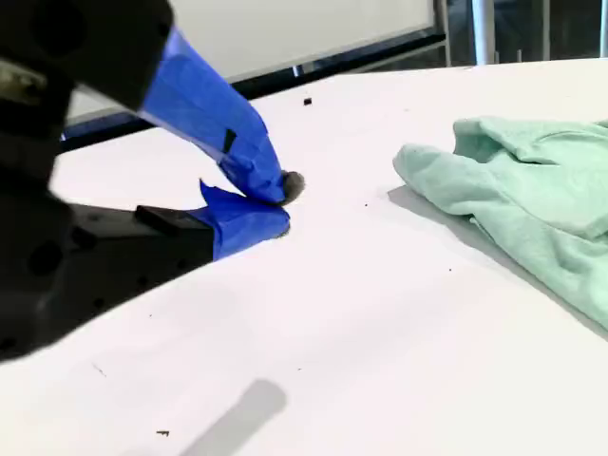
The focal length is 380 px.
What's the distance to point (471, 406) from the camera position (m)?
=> Point (471, 406) appears at a camera distance of 0.136 m.
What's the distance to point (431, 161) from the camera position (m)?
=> Point (431, 161) appears at a camera distance of 0.259 m.
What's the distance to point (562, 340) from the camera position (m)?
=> Point (562, 340) appears at a camera distance of 0.151 m.
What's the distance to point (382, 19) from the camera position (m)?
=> Point (382, 19) appears at a camera distance of 1.194 m.
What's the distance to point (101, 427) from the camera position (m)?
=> Point (101, 427) appears at a camera distance of 0.168 m.
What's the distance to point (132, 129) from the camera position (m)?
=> Point (132, 129) appears at a camera distance of 0.922 m.
